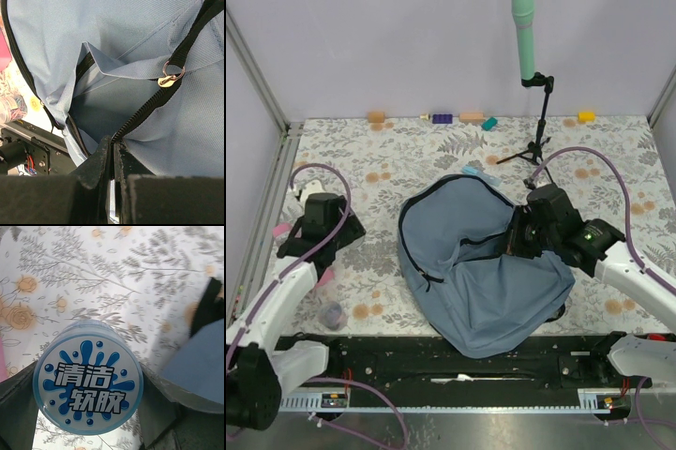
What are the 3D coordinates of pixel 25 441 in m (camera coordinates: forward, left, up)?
(0.094, 0.043, -0.051)

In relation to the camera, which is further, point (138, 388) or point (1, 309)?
point (1, 309)

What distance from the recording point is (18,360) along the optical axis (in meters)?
0.22

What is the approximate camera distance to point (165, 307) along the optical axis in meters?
0.28

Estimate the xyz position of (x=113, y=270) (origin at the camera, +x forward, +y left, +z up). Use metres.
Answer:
(0.258, -0.001, 0.086)

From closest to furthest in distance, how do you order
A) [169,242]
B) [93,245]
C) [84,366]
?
[84,366]
[93,245]
[169,242]

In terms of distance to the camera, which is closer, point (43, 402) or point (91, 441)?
point (43, 402)

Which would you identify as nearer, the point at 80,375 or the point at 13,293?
the point at 80,375

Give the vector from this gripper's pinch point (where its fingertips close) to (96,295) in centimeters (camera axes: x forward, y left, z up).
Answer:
(10.4, 0.3, 7.4)

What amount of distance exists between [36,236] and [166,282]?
0.18m

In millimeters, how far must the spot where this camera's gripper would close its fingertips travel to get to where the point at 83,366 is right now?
40

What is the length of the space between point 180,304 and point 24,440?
26.2 cm

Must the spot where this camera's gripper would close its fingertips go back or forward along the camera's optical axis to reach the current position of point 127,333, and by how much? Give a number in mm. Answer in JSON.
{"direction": "forward", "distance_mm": 120}

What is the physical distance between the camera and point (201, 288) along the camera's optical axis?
303 mm

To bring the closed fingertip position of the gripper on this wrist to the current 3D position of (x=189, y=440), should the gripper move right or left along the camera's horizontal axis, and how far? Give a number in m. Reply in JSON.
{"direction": "right", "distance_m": 0.041}

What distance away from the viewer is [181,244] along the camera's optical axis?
0.950 ft

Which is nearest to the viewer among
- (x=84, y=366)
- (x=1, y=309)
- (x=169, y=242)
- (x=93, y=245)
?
(x=84, y=366)

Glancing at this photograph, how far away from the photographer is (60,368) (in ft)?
0.35

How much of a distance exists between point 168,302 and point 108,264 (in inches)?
3.83

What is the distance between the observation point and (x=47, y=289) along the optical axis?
9.14 inches

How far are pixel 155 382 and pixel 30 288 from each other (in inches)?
7.38

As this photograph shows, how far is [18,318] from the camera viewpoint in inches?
8.75

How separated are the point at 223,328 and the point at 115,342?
195 mm

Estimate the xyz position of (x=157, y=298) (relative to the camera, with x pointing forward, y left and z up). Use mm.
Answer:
(280, -61, 54)

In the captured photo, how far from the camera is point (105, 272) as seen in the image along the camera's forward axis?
0.26 meters

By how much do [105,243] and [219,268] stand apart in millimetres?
178

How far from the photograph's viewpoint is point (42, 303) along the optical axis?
0.757ft
